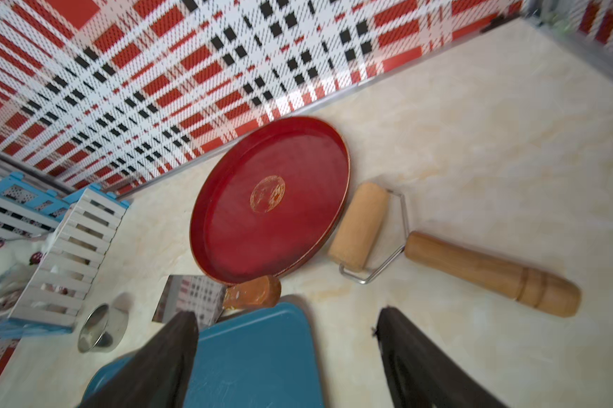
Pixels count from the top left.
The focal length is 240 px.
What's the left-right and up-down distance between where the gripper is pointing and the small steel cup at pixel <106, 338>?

Move 11.5 inches left and 11.2 inches down to align with the small steel cup at pixel <106, 338>.

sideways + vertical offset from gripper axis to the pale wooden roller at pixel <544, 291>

In the tool frame, pointing the fingers straight at the pale wooden roller at pixel <544, 291> calls for a shift of 7.5 inches right and 2.0 inches down.

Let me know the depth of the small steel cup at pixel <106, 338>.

Roughly 15.2 inches from the viewpoint.

